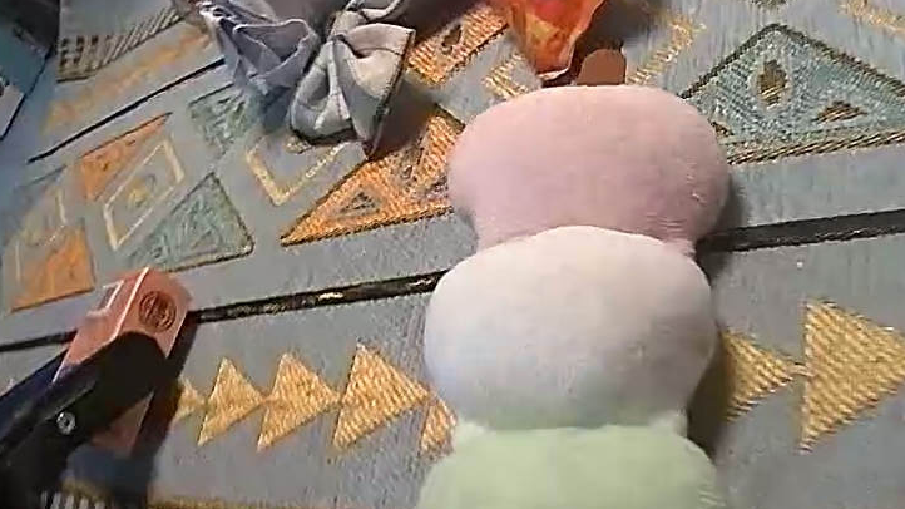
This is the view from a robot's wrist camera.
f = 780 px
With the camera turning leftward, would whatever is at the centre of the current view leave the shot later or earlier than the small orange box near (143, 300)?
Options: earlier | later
earlier
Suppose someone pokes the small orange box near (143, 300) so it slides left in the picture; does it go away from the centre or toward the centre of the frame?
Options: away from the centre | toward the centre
away from the centre
